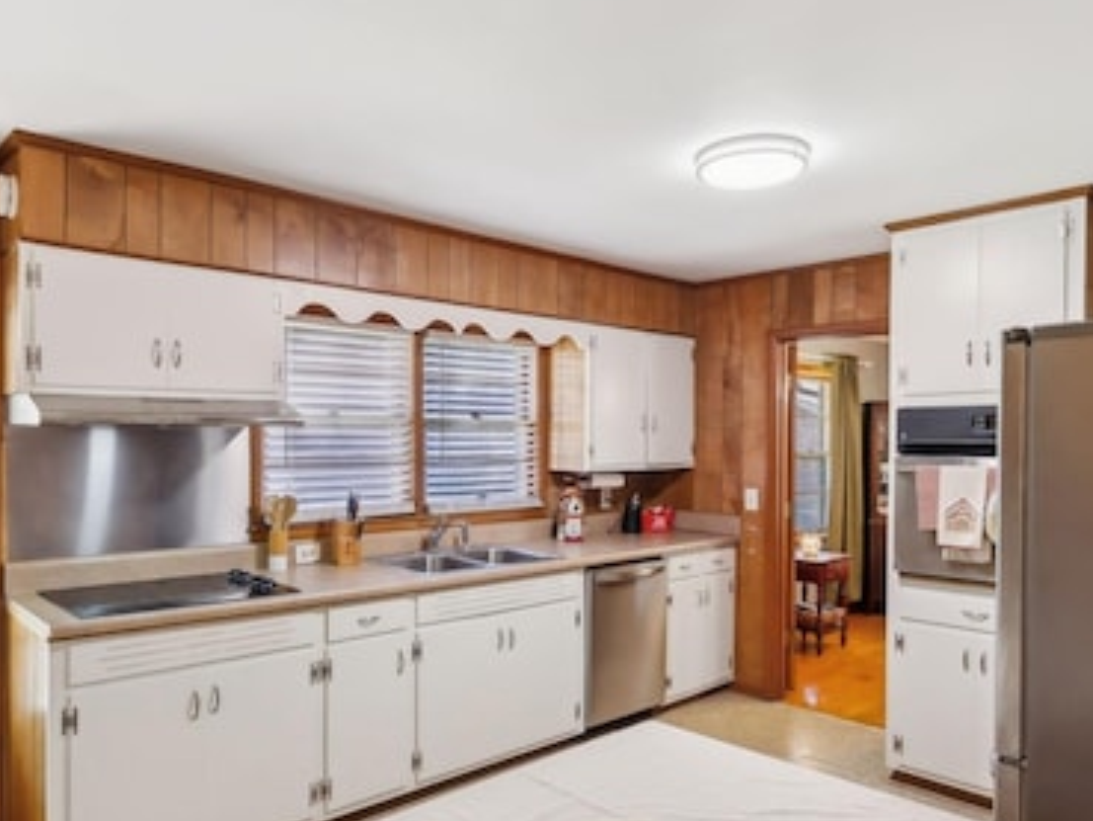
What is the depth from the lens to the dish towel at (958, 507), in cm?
345.1
